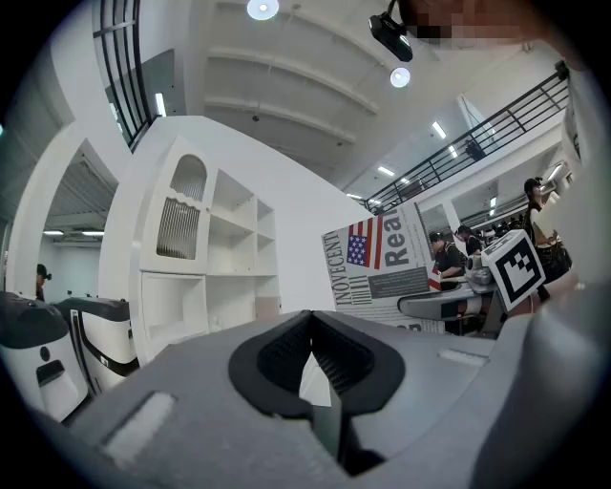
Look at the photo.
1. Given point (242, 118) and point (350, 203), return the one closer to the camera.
point (350, 203)
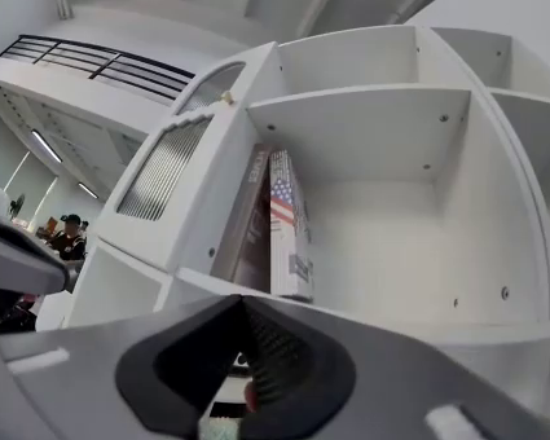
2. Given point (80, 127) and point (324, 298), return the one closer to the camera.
point (324, 298)
